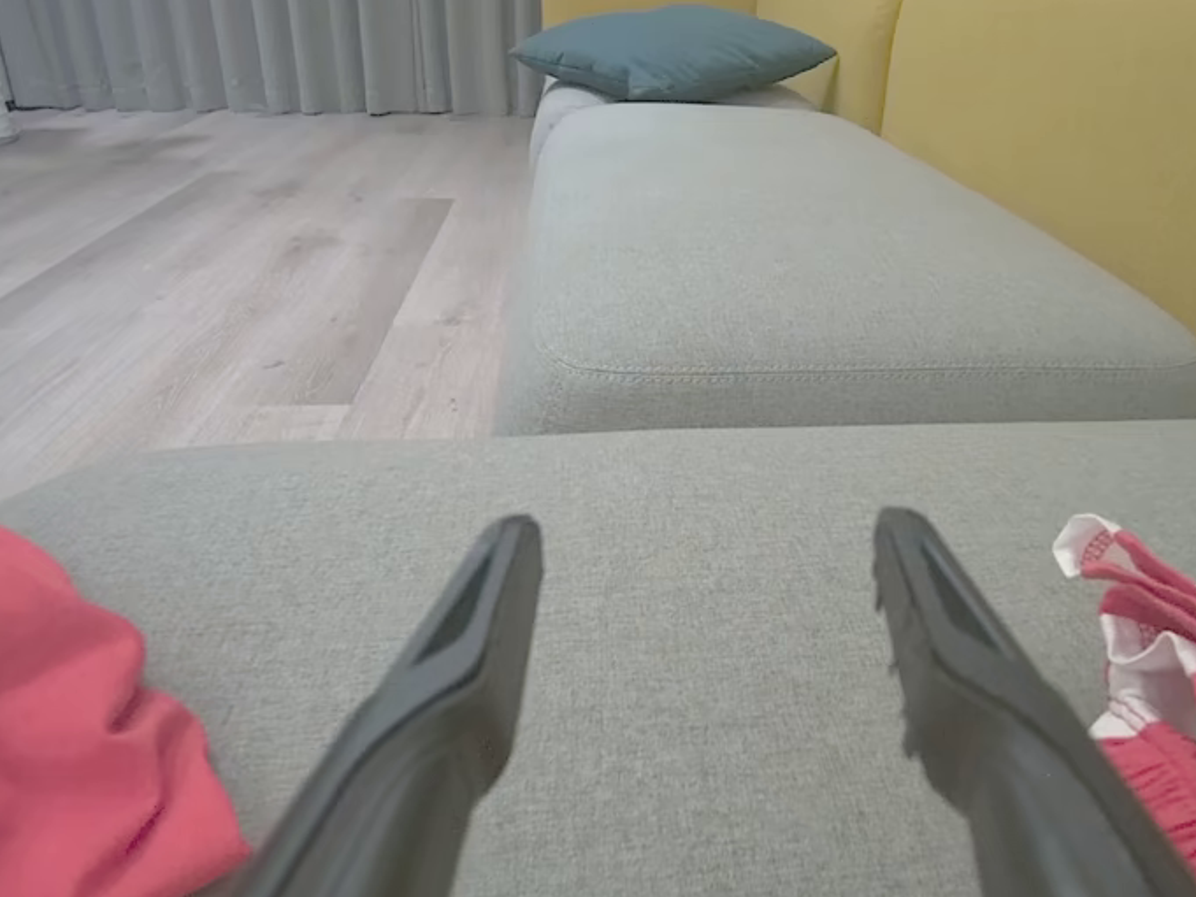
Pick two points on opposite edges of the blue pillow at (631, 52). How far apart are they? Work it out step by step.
Real span ≈ 64.9 cm
Endpoints: (513, 52), (835, 52)
Apparent span = 835 − 513 = 322 px
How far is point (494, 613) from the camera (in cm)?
8.4
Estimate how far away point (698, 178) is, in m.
0.94
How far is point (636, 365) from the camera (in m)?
0.59
